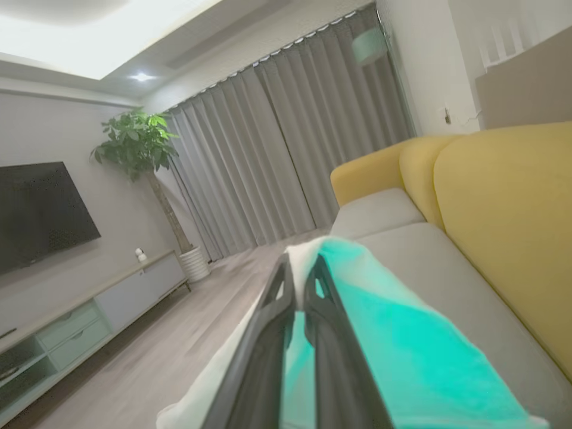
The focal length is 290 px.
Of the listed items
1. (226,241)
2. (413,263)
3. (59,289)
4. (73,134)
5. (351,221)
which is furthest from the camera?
(226,241)

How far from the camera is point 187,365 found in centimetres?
163.3

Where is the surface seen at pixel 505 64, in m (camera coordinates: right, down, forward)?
(0.787, -0.539, 1.040)

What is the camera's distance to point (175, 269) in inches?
120.70

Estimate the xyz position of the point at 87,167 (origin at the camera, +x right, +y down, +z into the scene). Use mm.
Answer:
(-1923, -456, 2926)

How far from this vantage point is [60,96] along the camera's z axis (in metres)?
2.884

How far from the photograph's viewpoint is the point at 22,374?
1724 millimetres

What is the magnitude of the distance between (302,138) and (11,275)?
296.8 cm

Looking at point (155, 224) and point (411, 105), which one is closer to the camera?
point (411, 105)

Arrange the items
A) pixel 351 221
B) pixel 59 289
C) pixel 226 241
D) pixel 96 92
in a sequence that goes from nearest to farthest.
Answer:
pixel 351 221 < pixel 59 289 < pixel 96 92 < pixel 226 241

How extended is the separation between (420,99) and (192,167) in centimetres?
285.9

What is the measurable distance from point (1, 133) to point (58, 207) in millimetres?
672

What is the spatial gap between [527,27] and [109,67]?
11.184 feet

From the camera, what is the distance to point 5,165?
2.251 m

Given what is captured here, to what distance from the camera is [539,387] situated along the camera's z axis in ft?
1.383

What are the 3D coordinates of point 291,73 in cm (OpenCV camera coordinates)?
(6.8, -160.4, 347.6)

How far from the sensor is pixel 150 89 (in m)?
3.839

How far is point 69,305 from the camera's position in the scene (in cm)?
200.2

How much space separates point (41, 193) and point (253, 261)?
77.79 inches

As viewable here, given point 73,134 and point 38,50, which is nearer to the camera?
point 38,50

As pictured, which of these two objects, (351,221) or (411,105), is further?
(411,105)

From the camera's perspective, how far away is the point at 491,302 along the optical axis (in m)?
0.653

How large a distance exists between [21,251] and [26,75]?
62.52 inches
